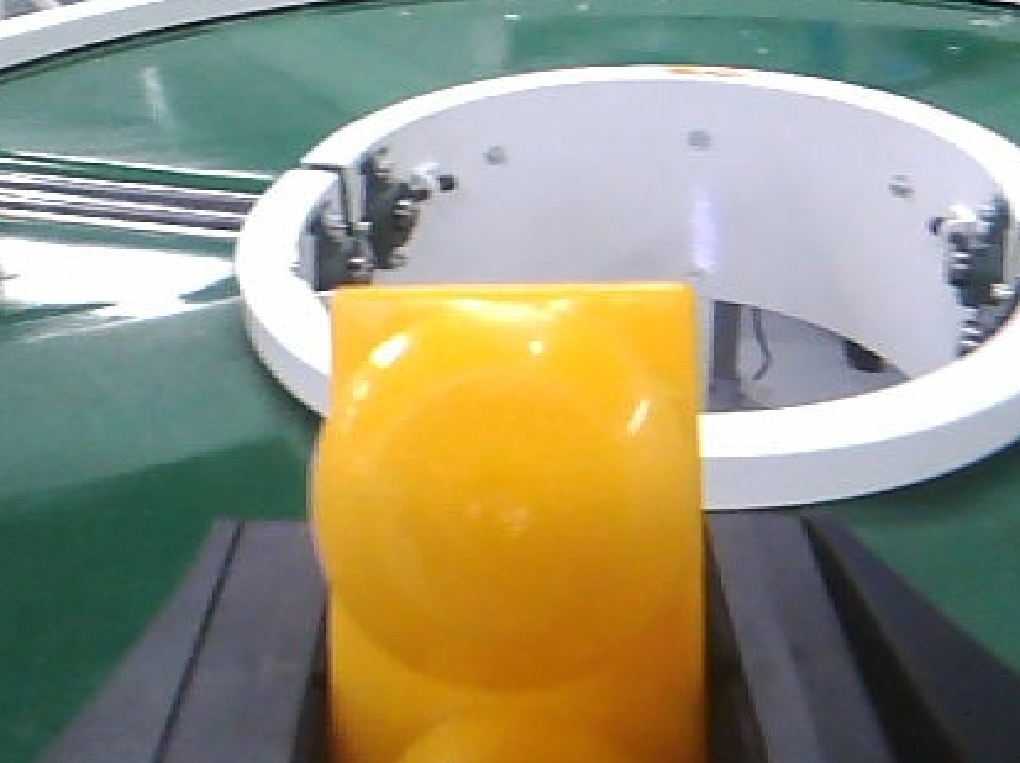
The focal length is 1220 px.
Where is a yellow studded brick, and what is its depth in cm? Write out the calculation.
Pixel: (510, 467)
Opposite edges: (327, 598), (705, 598)
Apparent span = 705 − 327 = 378 px
Physical span ≈ 3.1 cm
Distance = focal length × physical span ÷ apparent span = 1220 × 3.1 ÷ 378 = 10.0 cm
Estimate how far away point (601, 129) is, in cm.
117.5
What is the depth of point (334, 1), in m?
1.588
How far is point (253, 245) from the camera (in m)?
0.832
